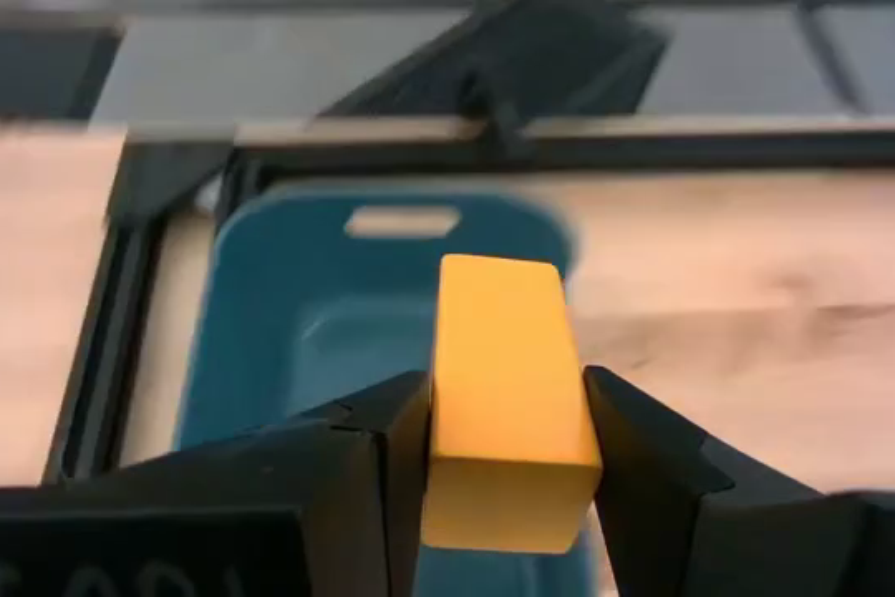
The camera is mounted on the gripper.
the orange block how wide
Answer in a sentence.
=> Width-wise, the orange block comes in at 2.7 cm.
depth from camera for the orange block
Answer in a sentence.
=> The orange block is at a depth of 9.7 cm.
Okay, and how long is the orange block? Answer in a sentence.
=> From one end to the other, the orange block is roughly 6.3 cm.
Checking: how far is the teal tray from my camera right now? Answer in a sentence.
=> As far as I can tell, the teal tray is 27.0 cm from the camera.
